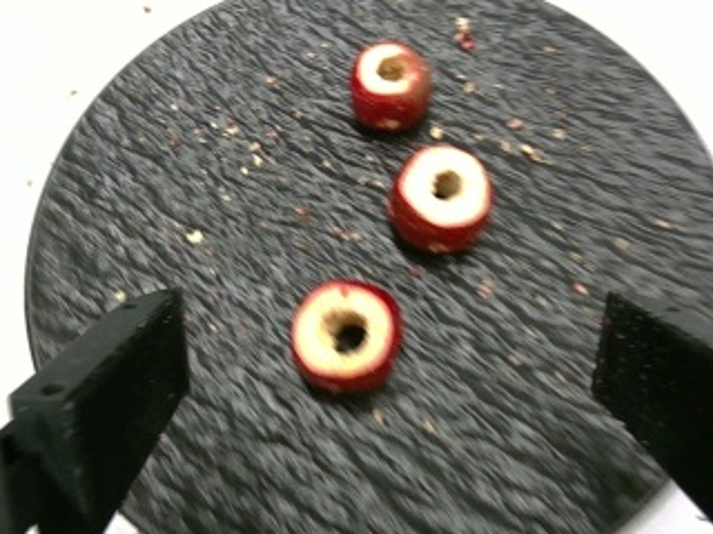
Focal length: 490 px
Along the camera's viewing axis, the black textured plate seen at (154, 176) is 16.5 centimetres out.
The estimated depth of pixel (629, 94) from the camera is 16.1 centimetres.
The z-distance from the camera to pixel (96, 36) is 21.2 centimetres.
